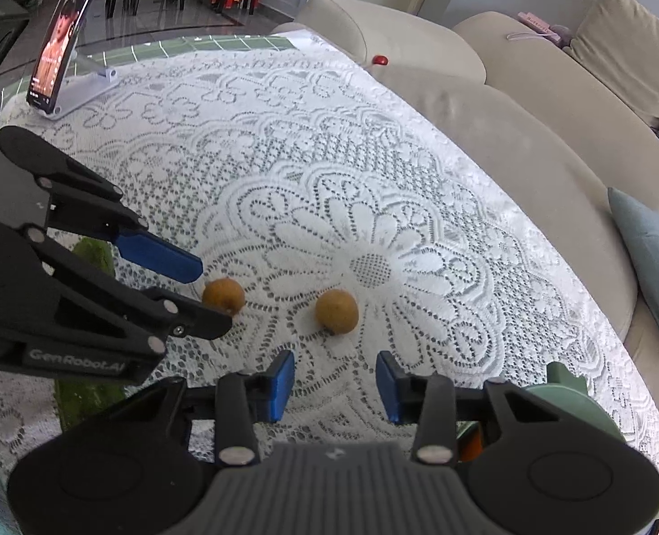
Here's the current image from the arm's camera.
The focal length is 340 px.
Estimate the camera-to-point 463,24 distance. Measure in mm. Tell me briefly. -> The depth of point 463,24 is 947 mm.
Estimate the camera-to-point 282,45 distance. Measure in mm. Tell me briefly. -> The depth of point 282,45 is 517 mm.
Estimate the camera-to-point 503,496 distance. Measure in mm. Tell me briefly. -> The depth of point 503,496 is 39 mm.
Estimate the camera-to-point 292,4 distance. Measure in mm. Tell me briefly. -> The depth of point 292,4 is 1814 mm.
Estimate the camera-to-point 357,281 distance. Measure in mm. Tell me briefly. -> The depth of point 357,281 is 241 mm.
